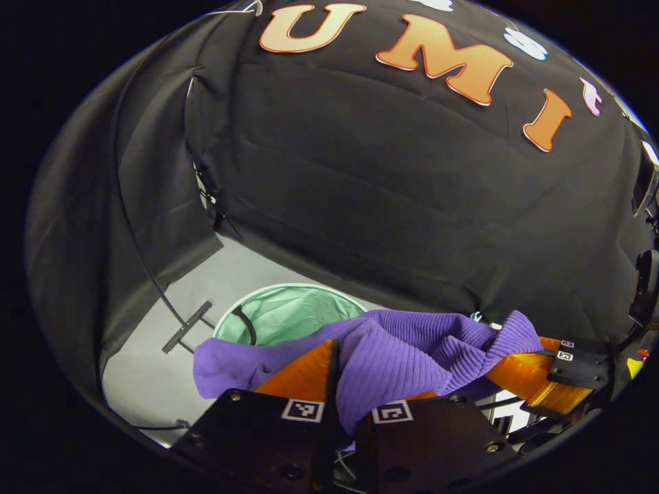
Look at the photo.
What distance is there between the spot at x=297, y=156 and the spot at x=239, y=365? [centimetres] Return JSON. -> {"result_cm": 68.5}
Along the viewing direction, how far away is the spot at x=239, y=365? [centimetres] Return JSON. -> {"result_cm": 14.9}
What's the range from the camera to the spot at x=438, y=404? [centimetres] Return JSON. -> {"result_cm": 5.8}
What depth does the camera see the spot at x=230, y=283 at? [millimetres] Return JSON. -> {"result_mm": 928}
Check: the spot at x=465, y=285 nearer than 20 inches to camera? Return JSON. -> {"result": false}
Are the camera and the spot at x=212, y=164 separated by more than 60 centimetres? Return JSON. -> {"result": true}
